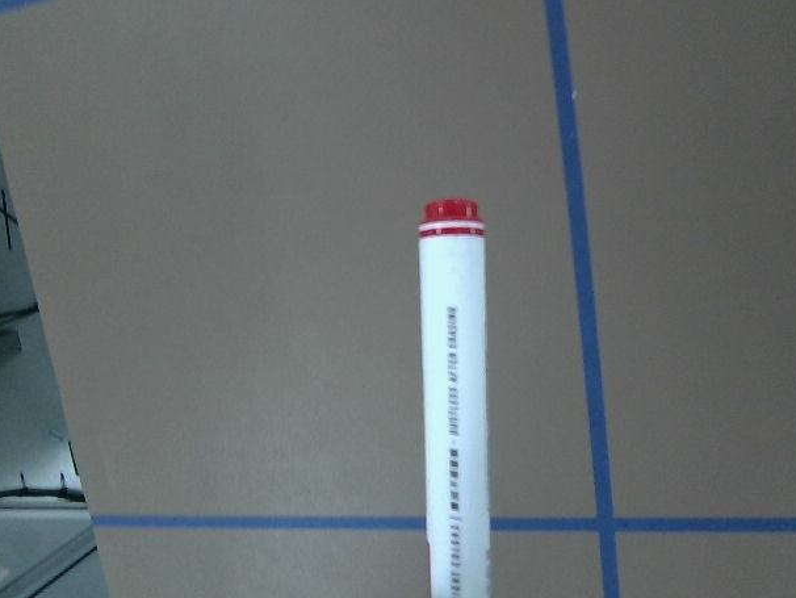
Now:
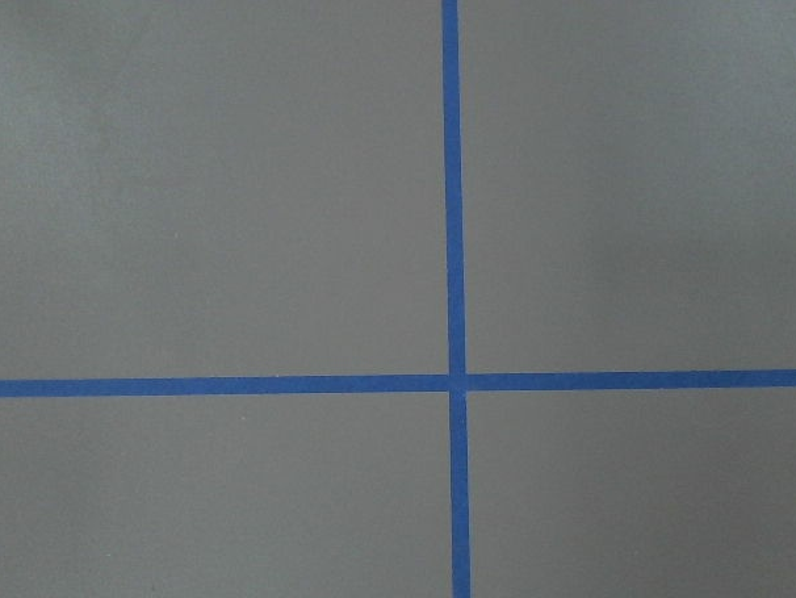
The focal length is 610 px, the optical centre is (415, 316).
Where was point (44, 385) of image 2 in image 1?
out of view
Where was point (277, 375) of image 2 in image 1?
out of view
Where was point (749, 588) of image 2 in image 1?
out of view
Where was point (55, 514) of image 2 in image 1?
[198, 60]
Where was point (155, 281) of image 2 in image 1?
out of view
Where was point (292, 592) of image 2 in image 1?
[408, 95]
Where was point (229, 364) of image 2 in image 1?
out of view
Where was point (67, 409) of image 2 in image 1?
out of view
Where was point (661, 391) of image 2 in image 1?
out of view
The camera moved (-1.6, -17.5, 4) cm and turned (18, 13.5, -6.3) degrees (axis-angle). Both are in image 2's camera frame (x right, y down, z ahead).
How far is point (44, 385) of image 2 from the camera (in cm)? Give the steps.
In image 1: out of view, so can't triangulate
Estimated depth: about 35.5 cm
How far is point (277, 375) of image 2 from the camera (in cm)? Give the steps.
In image 1: out of view, so can't triangulate
Estimated depth: about 35.7 cm
